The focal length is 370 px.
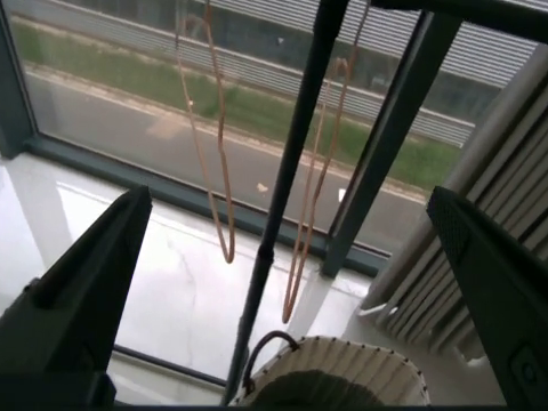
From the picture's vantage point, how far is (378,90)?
114.0cm

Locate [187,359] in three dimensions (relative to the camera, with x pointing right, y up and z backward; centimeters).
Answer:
(-27.5, -48.8, -116.2)

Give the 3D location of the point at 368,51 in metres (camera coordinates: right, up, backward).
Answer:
(0.270, 0.443, -1.074)

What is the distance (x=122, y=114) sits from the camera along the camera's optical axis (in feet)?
4.895

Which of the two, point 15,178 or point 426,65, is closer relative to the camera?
point 426,65

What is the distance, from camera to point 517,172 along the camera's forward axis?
0.884m

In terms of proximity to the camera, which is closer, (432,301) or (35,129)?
(432,301)

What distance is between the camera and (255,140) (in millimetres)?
1393

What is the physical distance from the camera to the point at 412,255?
1.174 meters

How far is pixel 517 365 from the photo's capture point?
132mm

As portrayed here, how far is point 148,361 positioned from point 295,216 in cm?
79.7

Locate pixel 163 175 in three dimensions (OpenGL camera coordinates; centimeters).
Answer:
(-50.1, 13.8, -165.8)

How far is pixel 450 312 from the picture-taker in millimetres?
1245

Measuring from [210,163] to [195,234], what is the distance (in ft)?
0.987

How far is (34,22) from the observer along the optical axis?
1.315 metres

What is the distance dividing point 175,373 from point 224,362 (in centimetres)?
15.6

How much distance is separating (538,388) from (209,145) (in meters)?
1.429

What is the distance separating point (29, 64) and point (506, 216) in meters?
1.773

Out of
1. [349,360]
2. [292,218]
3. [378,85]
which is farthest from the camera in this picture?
[292,218]

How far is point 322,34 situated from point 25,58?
1.582 metres

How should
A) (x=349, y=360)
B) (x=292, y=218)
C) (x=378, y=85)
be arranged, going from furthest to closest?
(x=292, y=218) → (x=378, y=85) → (x=349, y=360)

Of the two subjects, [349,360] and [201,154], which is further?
[201,154]

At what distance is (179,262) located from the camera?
4.647ft
